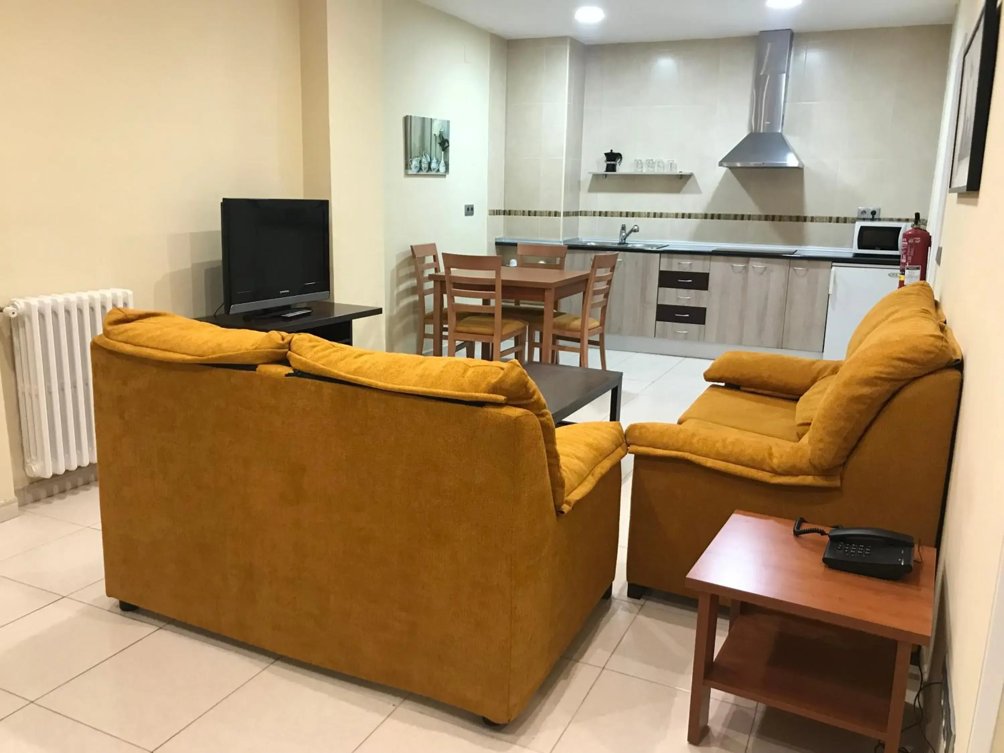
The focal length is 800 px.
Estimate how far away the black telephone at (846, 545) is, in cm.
190.1
